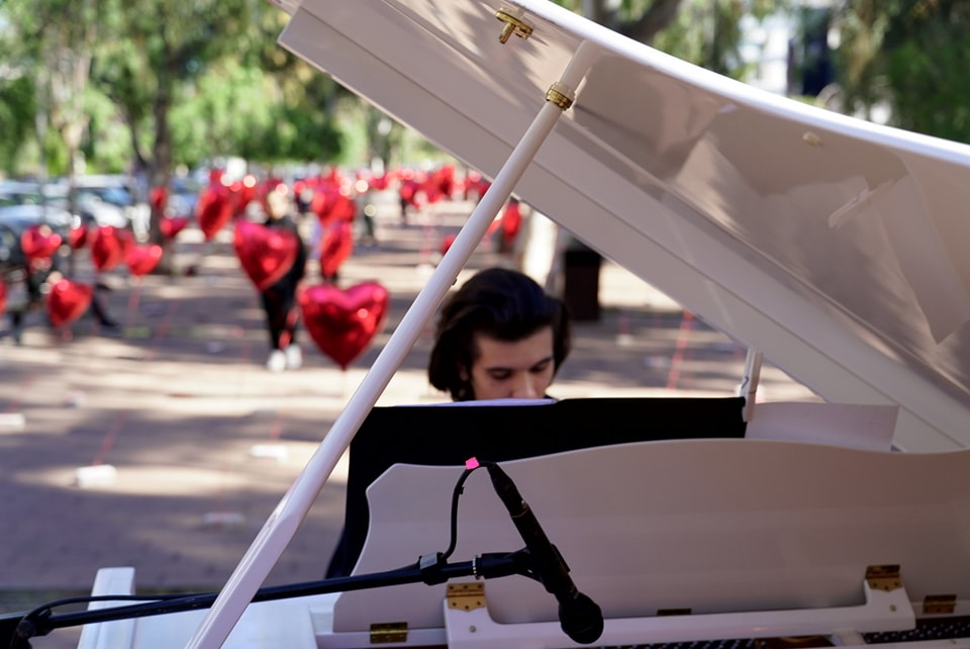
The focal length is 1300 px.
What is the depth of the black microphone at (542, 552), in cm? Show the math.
Opposite edges: (495, 464), (586, 644)
Physical span across the line of sight ≈ 27.3 cm
Span in pixels = √((586 − 495)² + (644 − 464)²) = 202 px
Depth = focal length × physical span ÷ span in pixels = 1300 × 27.3 ÷ 202 = 175.7 cm
